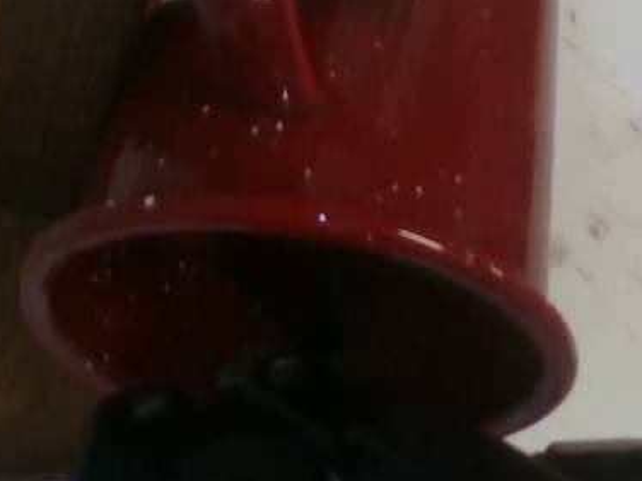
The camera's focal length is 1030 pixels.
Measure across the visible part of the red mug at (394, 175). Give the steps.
Physical size: about 7.8 cm
Endpoints: (139, 60), (547, 244)
Size in pixels = sqrt((547 - 139)^2 + (244 - 60)^2) = 448 px
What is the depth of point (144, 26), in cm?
18.0
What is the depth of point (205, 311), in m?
0.217
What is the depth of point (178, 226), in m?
0.154
